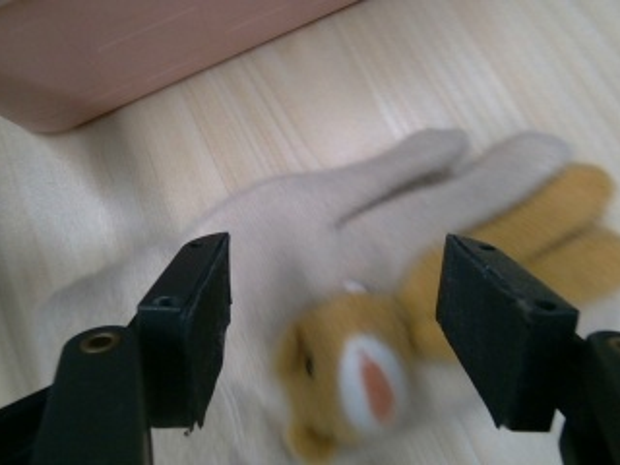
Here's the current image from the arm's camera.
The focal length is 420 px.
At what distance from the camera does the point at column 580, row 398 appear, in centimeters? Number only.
7
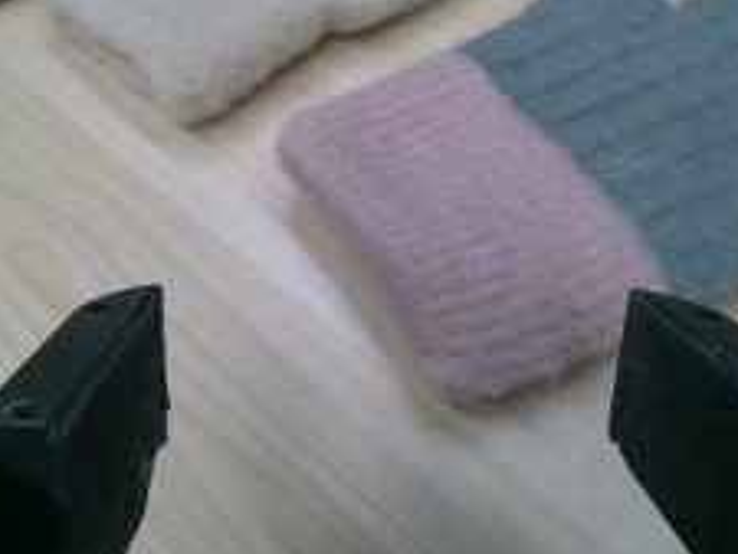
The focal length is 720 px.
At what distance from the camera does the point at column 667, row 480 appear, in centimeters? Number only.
9
